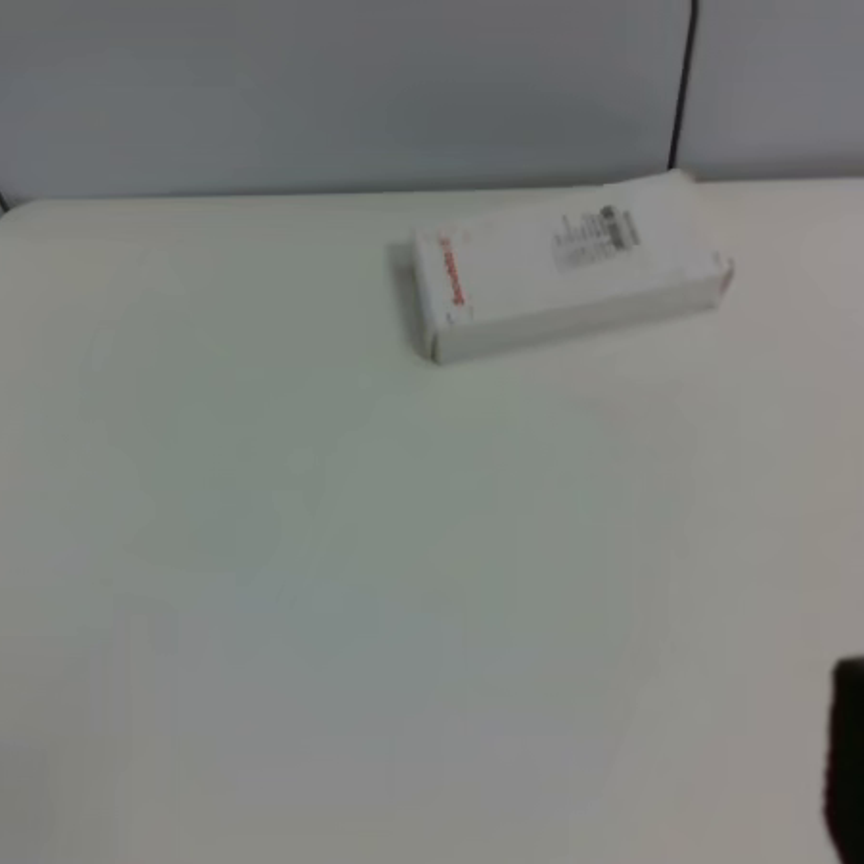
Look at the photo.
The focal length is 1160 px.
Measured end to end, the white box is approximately 14.9 cm.
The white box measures 7.3 cm across.
